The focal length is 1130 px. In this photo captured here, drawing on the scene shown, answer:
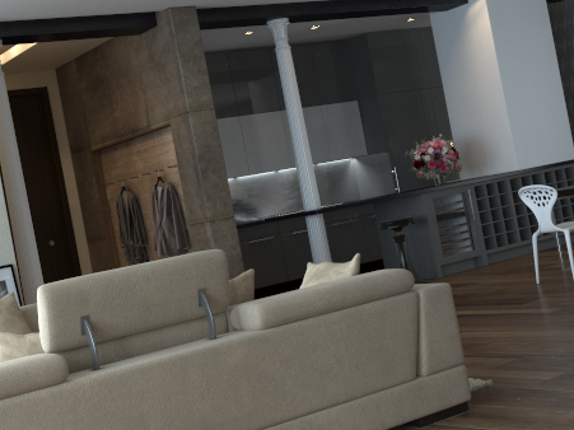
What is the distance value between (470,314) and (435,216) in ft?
11.4

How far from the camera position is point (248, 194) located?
14.0 meters

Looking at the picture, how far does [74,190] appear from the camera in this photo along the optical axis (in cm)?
1274

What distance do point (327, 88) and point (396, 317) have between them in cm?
966

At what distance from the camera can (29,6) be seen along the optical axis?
9.21 metres

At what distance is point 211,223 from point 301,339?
5.72 meters

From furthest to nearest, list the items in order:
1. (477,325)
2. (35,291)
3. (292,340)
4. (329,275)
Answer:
(35,291)
(477,325)
(329,275)
(292,340)

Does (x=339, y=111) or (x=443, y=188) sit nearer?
(x=443, y=188)

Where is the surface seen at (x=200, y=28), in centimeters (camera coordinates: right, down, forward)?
(-85, -183, 1108)

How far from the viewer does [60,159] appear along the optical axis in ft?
41.6

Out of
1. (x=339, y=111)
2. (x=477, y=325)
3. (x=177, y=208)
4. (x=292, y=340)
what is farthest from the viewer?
(x=339, y=111)

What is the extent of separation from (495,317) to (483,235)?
4.18 meters

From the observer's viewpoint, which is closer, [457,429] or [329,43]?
[457,429]

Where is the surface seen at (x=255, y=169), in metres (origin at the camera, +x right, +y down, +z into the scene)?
(-0.38, -0.55, 13.68)

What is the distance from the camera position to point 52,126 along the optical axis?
1266 centimetres

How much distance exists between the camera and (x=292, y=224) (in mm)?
13397

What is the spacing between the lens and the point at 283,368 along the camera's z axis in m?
4.58

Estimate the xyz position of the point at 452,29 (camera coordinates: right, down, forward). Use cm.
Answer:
(190, -213, 1283)

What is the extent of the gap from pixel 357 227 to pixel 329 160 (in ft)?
3.18

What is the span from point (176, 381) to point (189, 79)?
6262mm

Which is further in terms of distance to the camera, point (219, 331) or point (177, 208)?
point (177, 208)

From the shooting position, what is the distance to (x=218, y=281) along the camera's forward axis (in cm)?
466

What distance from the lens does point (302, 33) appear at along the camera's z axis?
13373 millimetres
